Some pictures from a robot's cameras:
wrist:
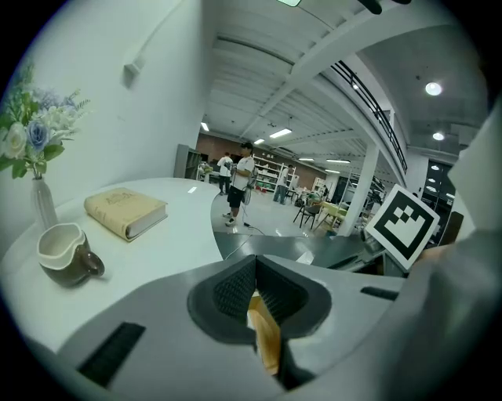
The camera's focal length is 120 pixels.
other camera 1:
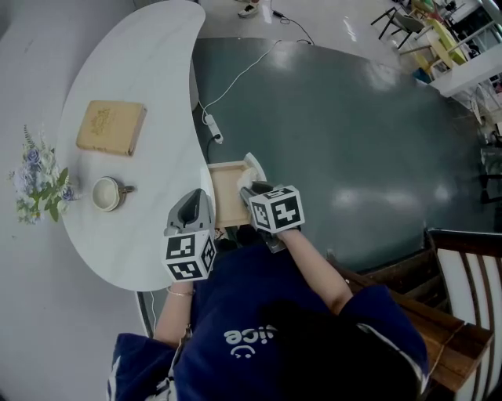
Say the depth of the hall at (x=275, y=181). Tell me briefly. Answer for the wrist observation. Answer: Around 4.85 m.
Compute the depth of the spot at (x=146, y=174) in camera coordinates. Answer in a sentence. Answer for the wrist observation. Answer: That's 0.69 m.
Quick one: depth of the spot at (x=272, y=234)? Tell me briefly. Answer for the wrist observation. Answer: 2.37 m, roughly.
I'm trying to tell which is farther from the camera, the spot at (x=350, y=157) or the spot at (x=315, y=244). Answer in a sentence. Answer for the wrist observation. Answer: I think the spot at (x=350, y=157).
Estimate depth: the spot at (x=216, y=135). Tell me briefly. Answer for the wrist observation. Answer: Maybe 4.49 m.
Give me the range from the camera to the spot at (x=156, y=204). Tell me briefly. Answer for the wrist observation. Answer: Depth: 0.28 m.
